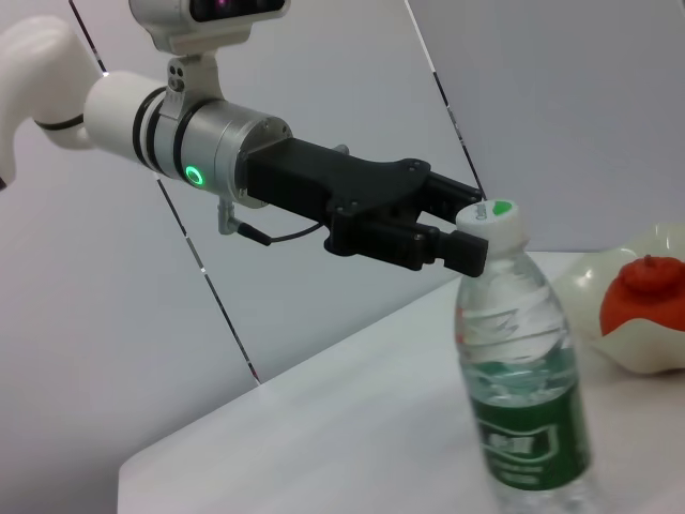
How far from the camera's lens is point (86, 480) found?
0.798m

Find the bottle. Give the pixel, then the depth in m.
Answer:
(527, 375), 0.331 m

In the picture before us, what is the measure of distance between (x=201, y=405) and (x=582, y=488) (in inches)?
23.22

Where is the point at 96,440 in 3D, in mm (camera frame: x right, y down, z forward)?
(-309, 224, 801)

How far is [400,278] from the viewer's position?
2.994 ft

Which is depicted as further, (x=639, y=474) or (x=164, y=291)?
(x=164, y=291)

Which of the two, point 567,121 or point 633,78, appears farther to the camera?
point 567,121

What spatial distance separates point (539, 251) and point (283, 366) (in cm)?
38.1

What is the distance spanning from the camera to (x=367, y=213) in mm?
330

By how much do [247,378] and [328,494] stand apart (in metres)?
0.383

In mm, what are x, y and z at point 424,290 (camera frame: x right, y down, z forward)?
(107, 47, 924)

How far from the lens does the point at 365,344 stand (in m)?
0.816

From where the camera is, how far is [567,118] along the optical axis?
0.718 meters

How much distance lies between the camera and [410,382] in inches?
25.02

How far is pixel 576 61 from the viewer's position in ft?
2.192

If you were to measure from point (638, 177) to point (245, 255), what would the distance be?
1.560 feet

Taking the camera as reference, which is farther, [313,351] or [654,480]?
[313,351]

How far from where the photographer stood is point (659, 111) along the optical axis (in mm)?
608
